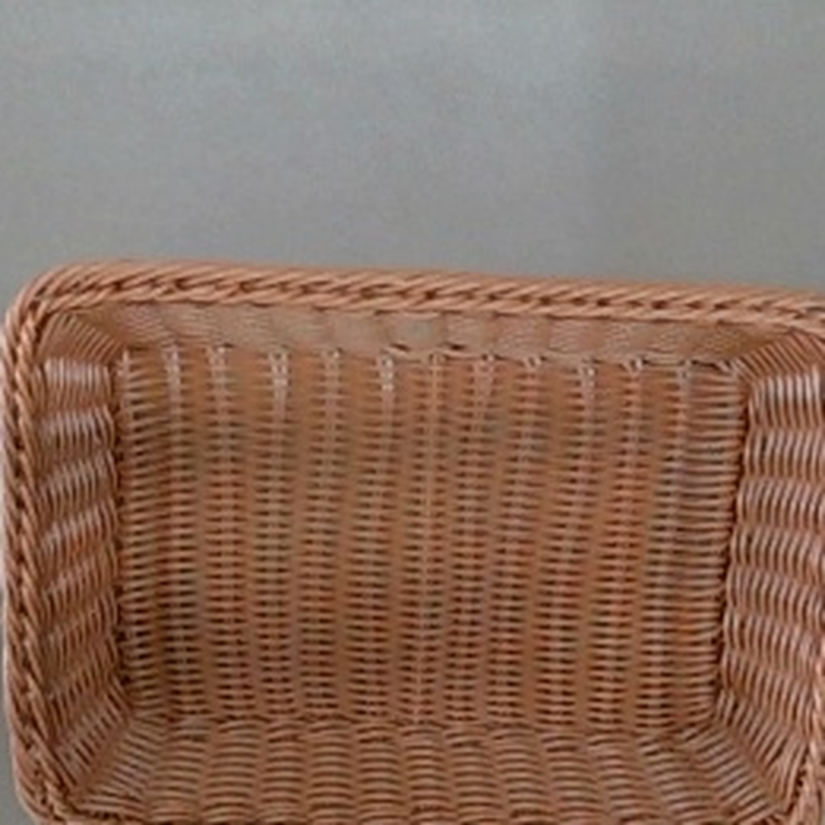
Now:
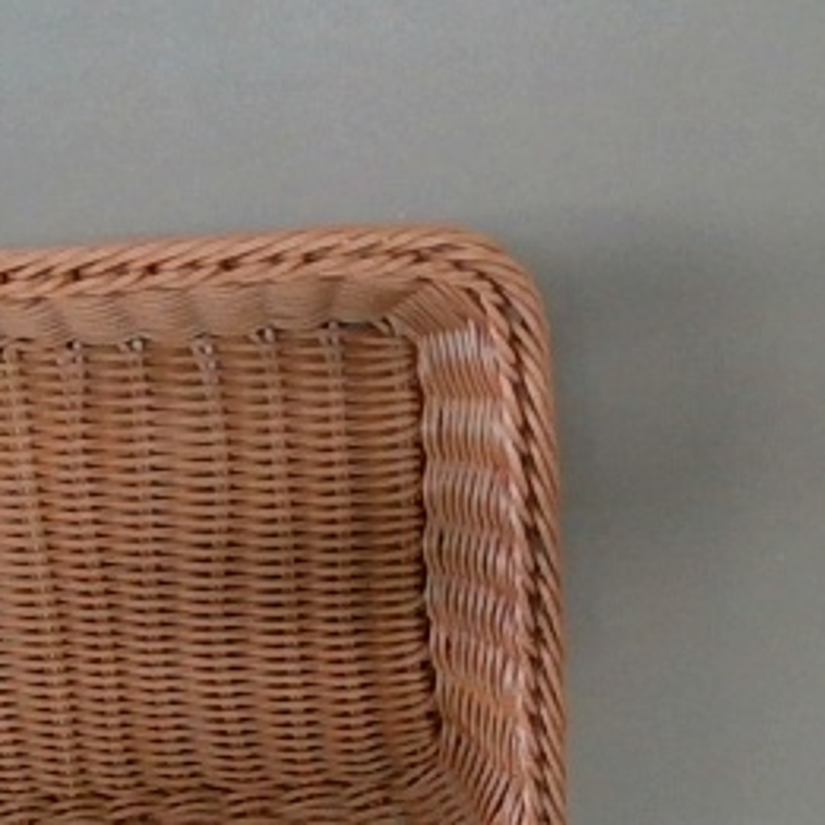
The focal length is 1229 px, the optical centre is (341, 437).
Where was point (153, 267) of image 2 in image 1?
[603, 301]
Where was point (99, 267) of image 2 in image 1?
[565, 296]
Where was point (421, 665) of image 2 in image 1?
[713, 640]
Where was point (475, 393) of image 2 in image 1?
[809, 424]
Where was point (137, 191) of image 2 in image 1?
[549, 245]
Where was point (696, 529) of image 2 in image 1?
out of view
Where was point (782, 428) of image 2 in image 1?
out of view
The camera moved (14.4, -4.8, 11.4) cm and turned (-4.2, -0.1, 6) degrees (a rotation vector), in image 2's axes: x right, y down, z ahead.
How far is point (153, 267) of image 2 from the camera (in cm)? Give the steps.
In image 1: (603, 301)
Lens distortion: small
Without the rotation = (603, 301) rotated by (4.2, 0.1, -6) degrees = (588, 182)
Shift in x = 588 - 153 = 435 px
Pixels from centre = 588 - 341 = 247 px
Depth = (focal length · move right - pixels from centre · move ahead) / shift = (1229 · 14.4 - 247 · 11.4) / 435 = (17697.6 - 2815.8) / 435 = 14881.8 / 435 = 34.2 cm
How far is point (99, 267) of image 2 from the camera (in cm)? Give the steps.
In image 1: (565, 296)
Lens distortion: small
Without the rotation = (565, 296) rotated by (4.2, 0.1, -6) degrees = (549, 181)
Shift in x = 549 - 99 = 450 px
Pixels from centre = 549 - 341 = 208 px
Depth = (focal length · move right - pixels from centre · move ahead) / shift = (1229 · 14.4 - 208 · 11.4) / 450 = (17697.6 - 2371.2) / 450 = 15326.4 / 450 = 34.1 cm
